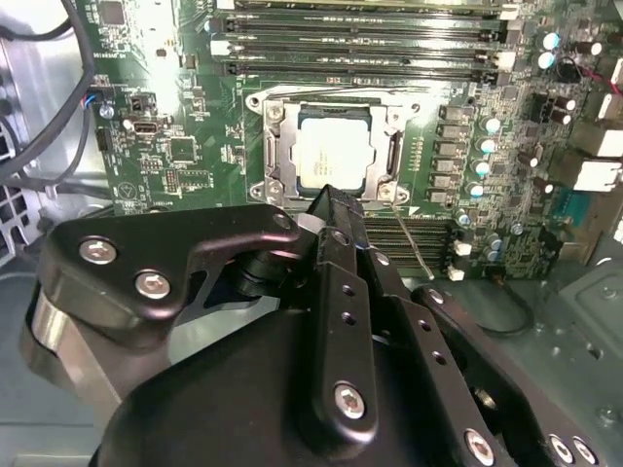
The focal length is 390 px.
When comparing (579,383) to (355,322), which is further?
(579,383)

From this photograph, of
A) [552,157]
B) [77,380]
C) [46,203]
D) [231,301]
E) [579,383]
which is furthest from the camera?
[46,203]

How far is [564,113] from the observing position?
0.721 feet

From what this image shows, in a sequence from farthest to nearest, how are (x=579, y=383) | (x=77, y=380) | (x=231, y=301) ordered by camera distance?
(x=579, y=383), (x=231, y=301), (x=77, y=380)

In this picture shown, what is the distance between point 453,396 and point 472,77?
0.20m

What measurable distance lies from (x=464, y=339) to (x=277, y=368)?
0.06 metres

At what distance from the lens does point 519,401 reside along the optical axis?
0.09 m

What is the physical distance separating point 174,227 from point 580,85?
0.24 m

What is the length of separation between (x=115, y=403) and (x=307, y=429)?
0.03 m

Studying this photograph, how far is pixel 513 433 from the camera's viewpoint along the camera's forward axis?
89 mm

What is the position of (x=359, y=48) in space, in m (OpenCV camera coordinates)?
(0.027, -0.100, 0.211)

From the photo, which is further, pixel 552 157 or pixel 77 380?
pixel 552 157

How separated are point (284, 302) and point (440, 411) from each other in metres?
0.06

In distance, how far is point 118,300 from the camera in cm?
6.6

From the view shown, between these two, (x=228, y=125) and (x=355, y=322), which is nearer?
(x=355, y=322)

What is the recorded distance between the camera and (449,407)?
0.239 feet

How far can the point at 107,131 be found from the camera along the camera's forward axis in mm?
234

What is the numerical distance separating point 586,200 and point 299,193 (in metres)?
0.18

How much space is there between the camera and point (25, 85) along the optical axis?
236mm

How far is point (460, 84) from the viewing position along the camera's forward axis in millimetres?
222

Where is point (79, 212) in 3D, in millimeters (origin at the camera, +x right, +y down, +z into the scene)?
(-169, -13, 279)

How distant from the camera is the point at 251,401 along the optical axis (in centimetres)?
6.4

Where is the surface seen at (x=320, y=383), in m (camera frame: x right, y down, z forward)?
(0.002, 0.026, 0.065)
